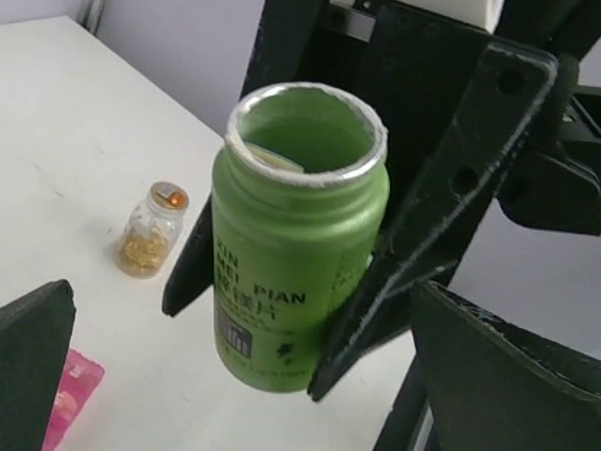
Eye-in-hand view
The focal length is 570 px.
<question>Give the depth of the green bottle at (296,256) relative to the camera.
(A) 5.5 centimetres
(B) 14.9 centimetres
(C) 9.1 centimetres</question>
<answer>B</answer>
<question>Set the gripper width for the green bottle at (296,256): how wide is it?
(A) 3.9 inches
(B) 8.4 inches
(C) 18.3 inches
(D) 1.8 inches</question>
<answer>D</answer>
